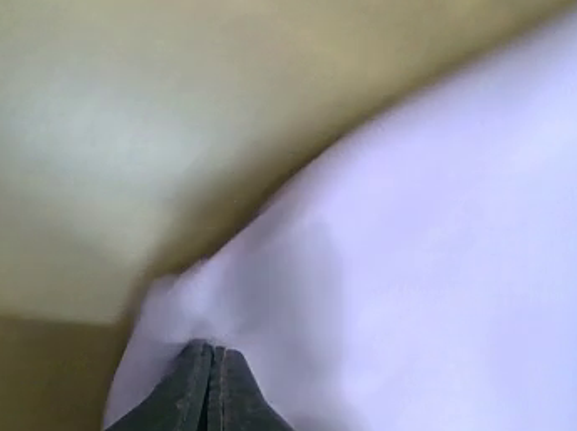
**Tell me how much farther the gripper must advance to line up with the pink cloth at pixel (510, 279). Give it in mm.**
about 45 millimeters

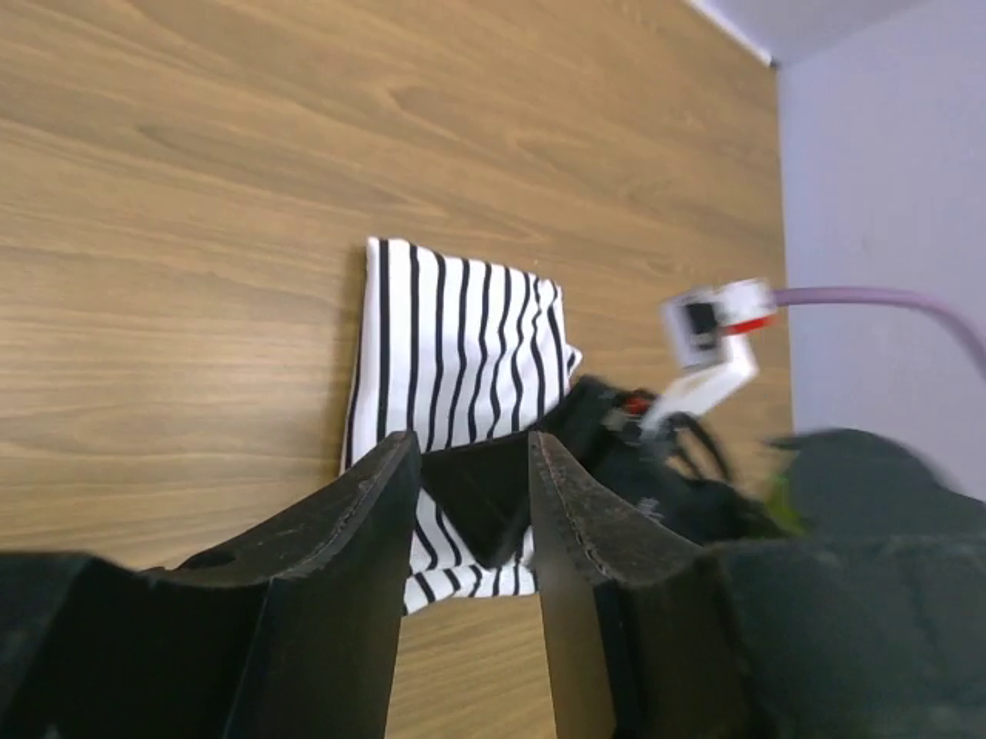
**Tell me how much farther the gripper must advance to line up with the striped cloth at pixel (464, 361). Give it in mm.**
about 178 millimeters

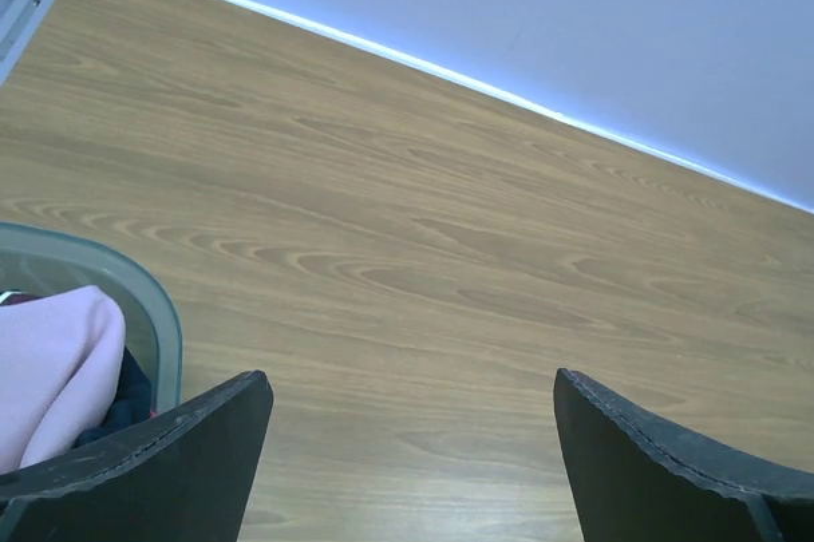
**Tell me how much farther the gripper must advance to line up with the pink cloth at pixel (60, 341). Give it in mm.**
about 90 millimeters

